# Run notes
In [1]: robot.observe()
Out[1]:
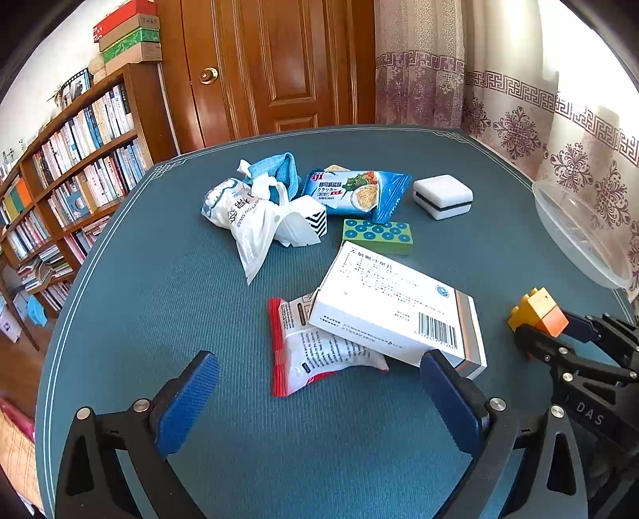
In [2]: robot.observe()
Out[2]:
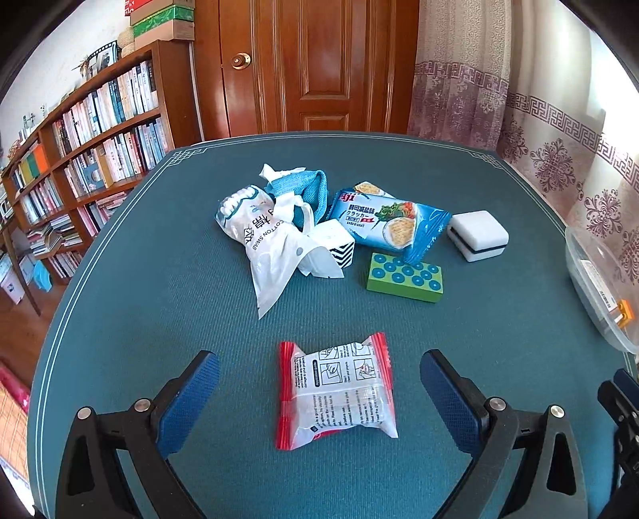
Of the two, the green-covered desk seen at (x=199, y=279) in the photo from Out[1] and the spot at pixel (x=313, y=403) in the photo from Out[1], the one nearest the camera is the spot at pixel (x=313, y=403) in the photo from Out[1].
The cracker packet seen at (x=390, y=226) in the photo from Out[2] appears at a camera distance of 19.3 cm.
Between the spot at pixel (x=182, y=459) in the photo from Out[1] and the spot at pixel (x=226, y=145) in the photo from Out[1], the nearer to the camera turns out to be the spot at pixel (x=182, y=459) in the photo from Out[1].
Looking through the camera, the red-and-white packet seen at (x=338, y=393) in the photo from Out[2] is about 11.8 cm away.
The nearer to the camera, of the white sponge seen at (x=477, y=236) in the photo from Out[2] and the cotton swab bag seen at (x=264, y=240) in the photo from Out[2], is the cotton swab bag.
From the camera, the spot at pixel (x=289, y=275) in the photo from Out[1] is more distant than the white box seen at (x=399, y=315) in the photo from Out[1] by 7.9 cm.
